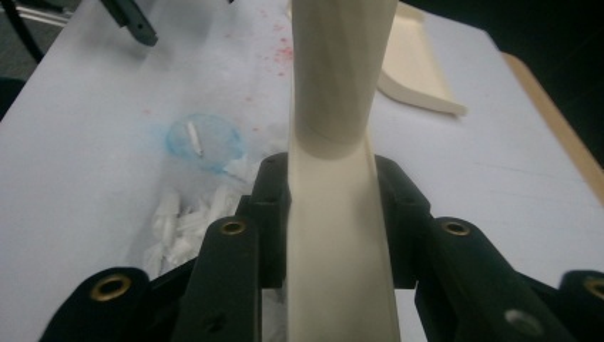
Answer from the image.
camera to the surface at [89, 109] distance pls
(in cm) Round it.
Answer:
The surface at [89, 109] sits about 18 centimeters away.
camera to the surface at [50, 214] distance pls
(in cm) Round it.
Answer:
The surface at [50, 214] sits about 15 centimeters away.
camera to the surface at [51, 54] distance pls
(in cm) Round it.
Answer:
The surface at [51, 54] sits about 20 centimeters away.
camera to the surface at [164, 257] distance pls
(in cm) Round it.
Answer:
The surface at [164, 257] sits about 15 centimeters away.
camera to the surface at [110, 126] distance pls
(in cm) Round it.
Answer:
The surface at [110, 126] sits about 18 centimeters away.
